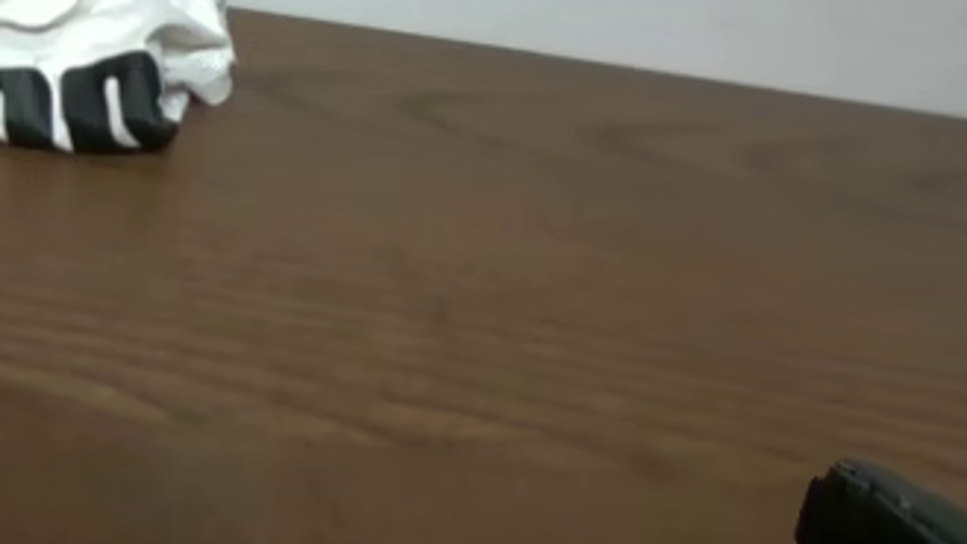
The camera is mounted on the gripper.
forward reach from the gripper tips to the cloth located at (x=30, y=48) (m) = 0.360
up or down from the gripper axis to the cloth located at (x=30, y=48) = down
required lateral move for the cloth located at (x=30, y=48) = left
